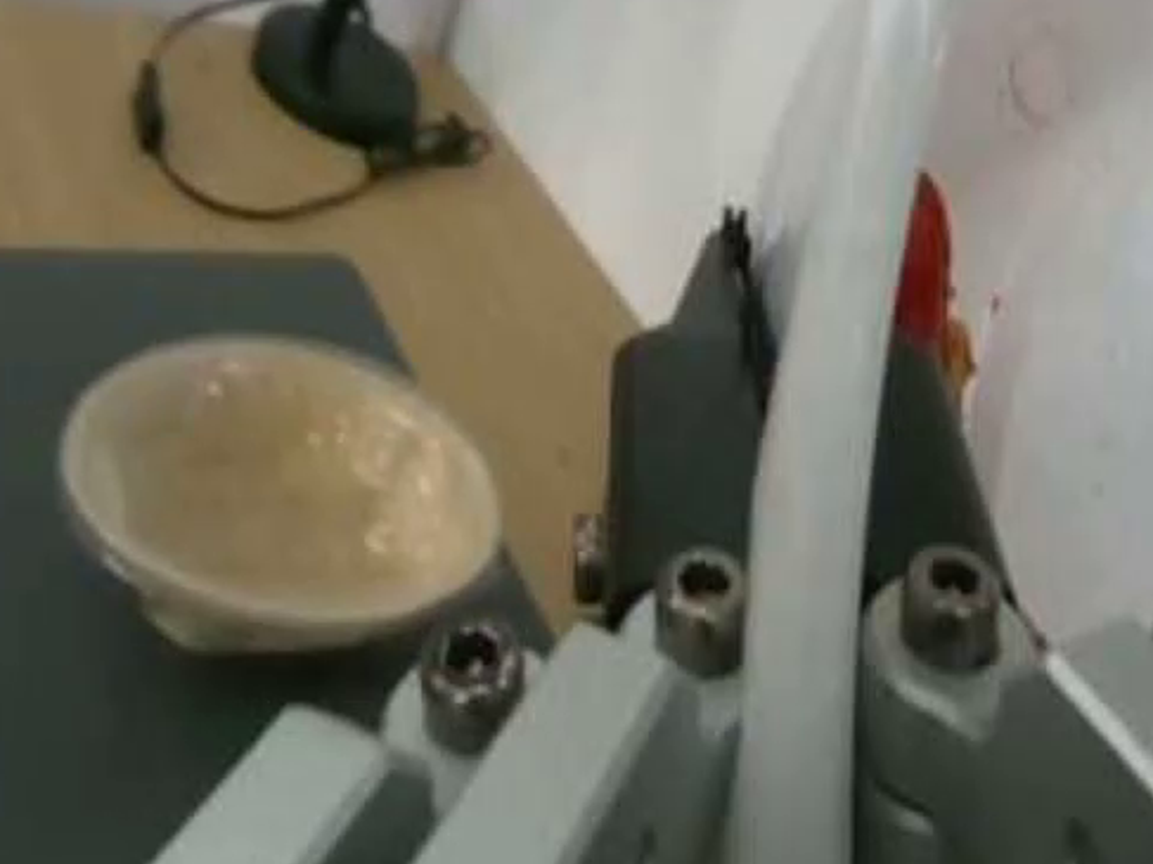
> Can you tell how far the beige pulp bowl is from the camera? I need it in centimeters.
Approximately 61.8 cm.
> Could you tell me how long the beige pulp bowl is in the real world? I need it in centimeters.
21.3 cm end to end.
